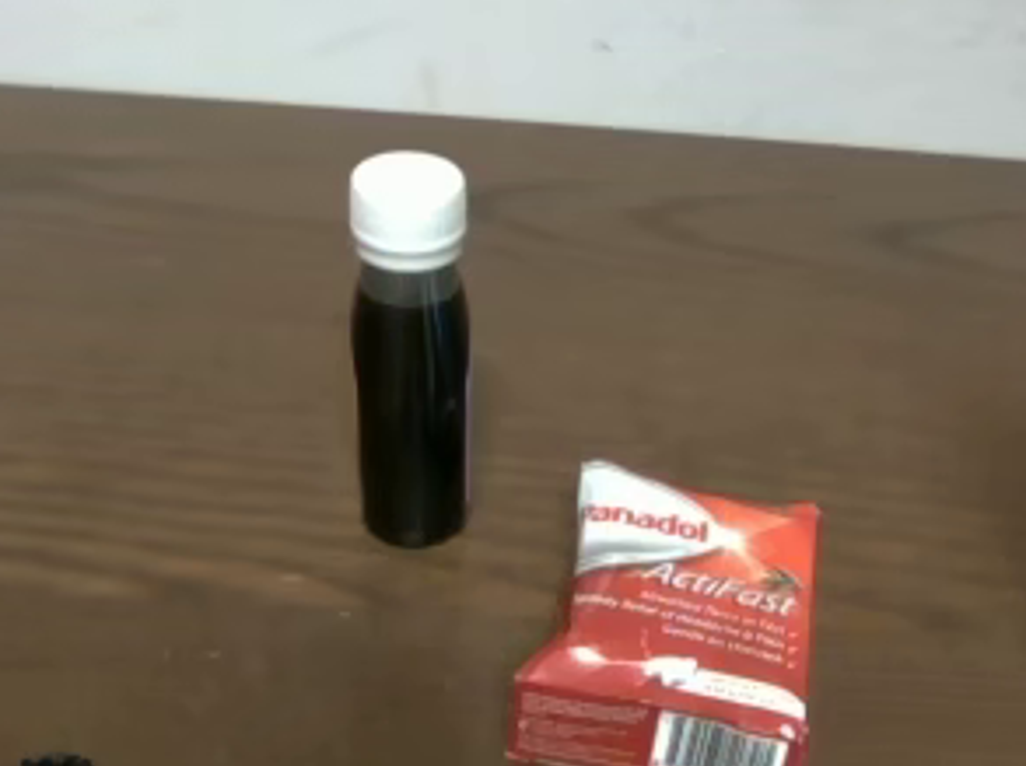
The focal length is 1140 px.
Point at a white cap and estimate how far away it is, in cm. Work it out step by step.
Location: (407, 187)
Opposite edges: (407, 152), (407, 271)
Size in the image = 271 - 152 = 119 px
True size ~ 3.1 cm
Distance = focal length * true size / size in the image = 1140 * 3.1 / 119 = 29.7 cm
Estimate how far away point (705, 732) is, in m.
0.27
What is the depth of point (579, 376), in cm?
41.5
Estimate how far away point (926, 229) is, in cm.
53.7
